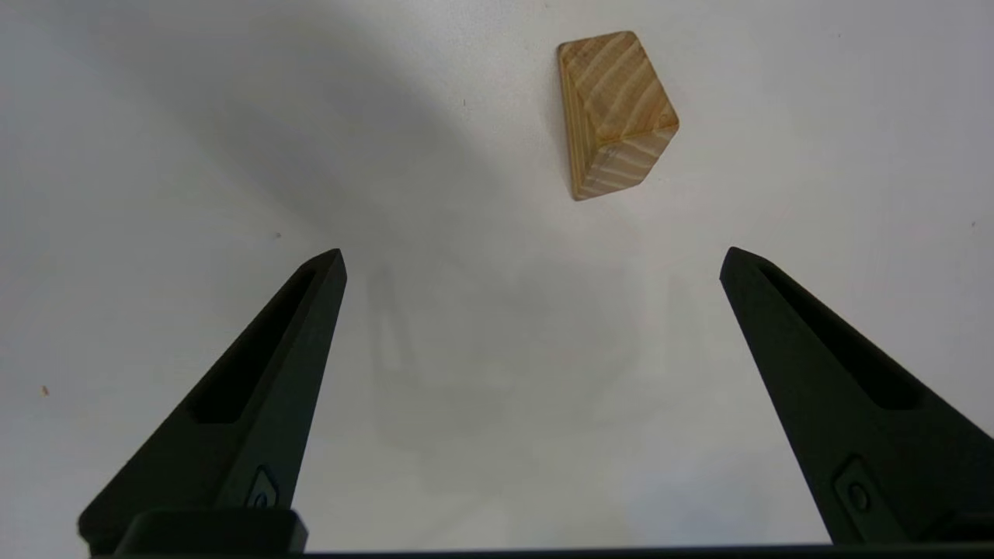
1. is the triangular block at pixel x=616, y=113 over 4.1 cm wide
no
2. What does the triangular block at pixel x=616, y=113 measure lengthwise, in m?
about 0.05 m
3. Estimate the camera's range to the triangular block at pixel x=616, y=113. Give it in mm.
about 138 mm
